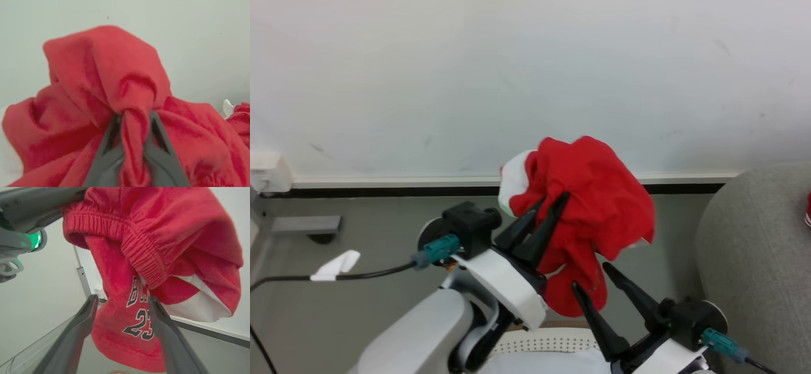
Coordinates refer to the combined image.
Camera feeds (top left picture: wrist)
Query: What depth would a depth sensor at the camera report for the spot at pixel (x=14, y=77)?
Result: ~22.3 in
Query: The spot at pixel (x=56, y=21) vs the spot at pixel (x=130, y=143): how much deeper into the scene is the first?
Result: ~19.5 in
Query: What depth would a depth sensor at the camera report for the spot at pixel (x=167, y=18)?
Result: ~31.1 in
